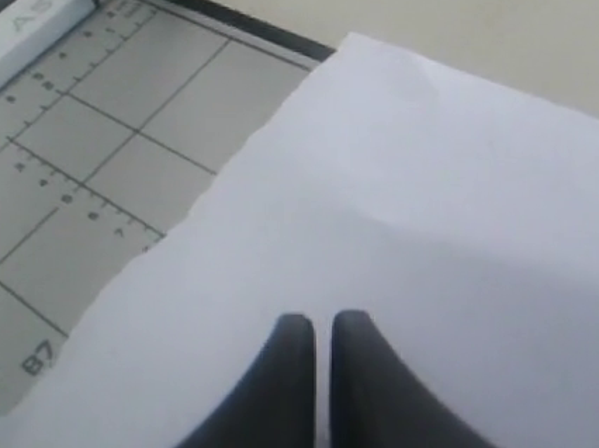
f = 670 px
**Question:** Compared with the point at (160, 141), is the point at (499, 316) closer to the camera?
**Answer:** Yes

**Question:** Estimate the depth separation of the point at (76, 97) relative to the point at (246, 339). Answer in a sentence.
**Answer:** From the viewpoint, the point at (76, 97) is farther than the point at (246, 339) by approximately 53 millimetres.

**Question:** How much distance separates the camera from the point at (96, 231)? Answer in a sentence.
**Answer:** From the viewpoint of this photo, the point at (96, 231) is 168 millimetres away.

**Question:** How far away does the point at (152, 180) sit from the point where this was shot? Answer in a sentence.
**Answer:** The distance from the camera to the point at (152, 180) is 173 millimetres.

**Question:** The point at (273, 73) is how far from the camera? Tell me briefly.
**Answer:** The point at (273, 73) sits 186 millimetres from the camera.

**Question:** distance from the point at (273, 73) to the point at (499, 316)? Answer in a sentence.
**Answer:** The actual distance between the point at (273, 73) and the point at (499, 316) is close to 92 millimetres.

**Question:** Find the real distance, not the image one, between the point at (96, 231) and the point at (76, 97). Answer in a sentence.
**Answer:** In the real scene, the point at (96, 231) and the point at (76, 97) are separated by 49 millimetres, point to point.

**Question:** What's the 3D distance the point at (152, 180) to the point at (160, 141)? Answer in a sentence.
**Answer:** A straight line from the point at (152, 180) to the point at (160, 141) would be 13 millimetres long.

